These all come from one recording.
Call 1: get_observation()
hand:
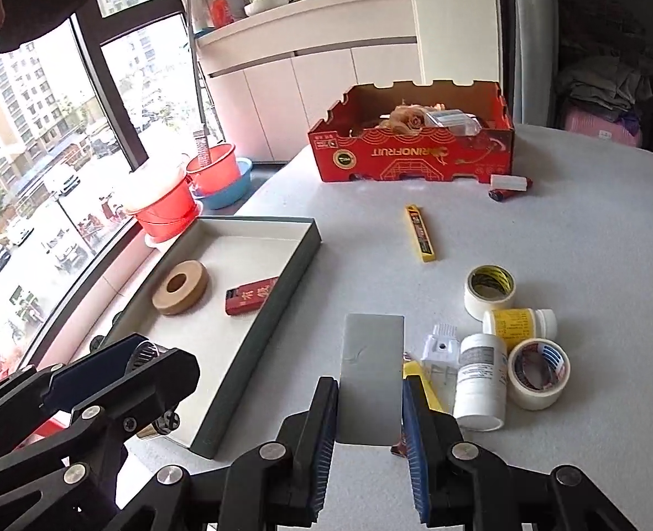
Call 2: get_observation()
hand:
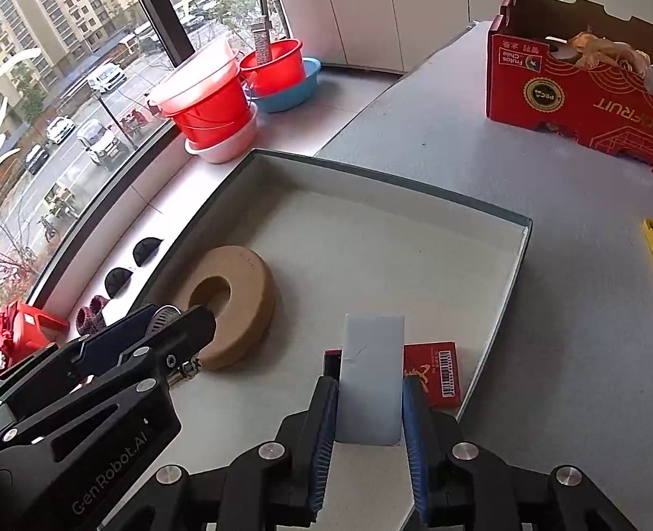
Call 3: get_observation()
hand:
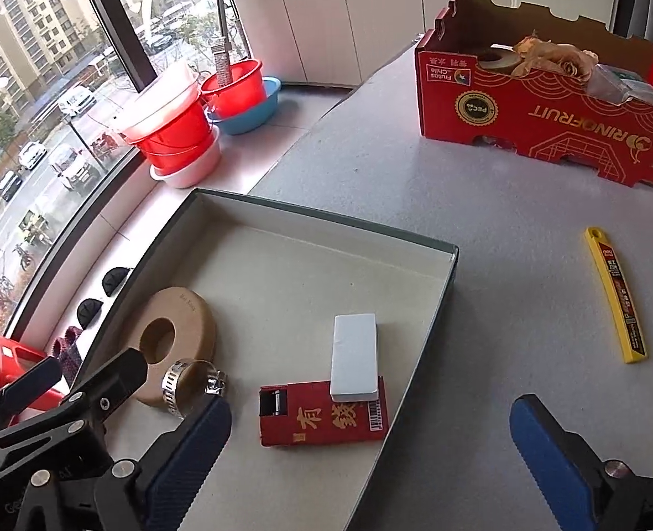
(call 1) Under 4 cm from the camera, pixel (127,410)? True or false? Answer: False.
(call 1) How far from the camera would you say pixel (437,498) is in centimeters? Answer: Pixel (437,498) sits about 6.0 cm away.
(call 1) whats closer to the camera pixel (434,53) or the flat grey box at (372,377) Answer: The flat grey box at (372,377), it seems.
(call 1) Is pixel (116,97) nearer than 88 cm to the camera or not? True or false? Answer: False.
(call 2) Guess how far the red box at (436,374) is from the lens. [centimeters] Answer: The red box at (436,374) sits about 15.3 cm away.
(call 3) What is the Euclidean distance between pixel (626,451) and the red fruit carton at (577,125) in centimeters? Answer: Straight line: 23.4 cm.
